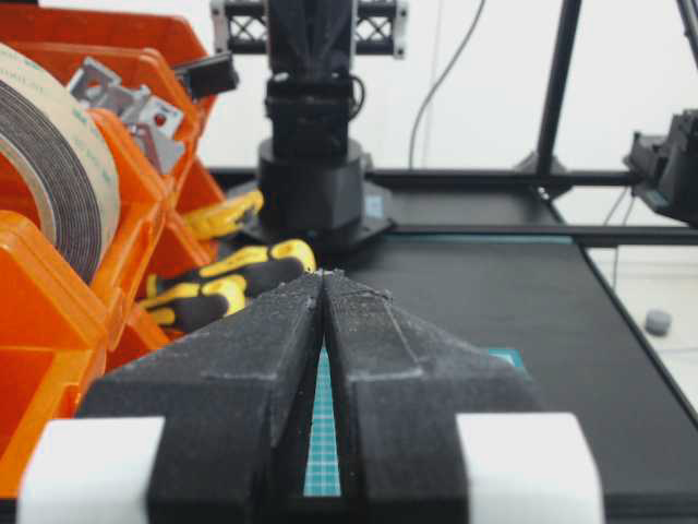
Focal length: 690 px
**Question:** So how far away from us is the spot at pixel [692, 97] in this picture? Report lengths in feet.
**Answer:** 7.8

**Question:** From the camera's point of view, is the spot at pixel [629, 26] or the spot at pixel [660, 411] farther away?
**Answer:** spot at pixel [629, 26]

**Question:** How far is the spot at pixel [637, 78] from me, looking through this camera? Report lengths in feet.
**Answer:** 7.5

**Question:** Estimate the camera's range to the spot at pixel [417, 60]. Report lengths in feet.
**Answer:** 7.1

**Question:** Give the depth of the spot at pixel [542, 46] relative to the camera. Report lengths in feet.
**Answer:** 7.3

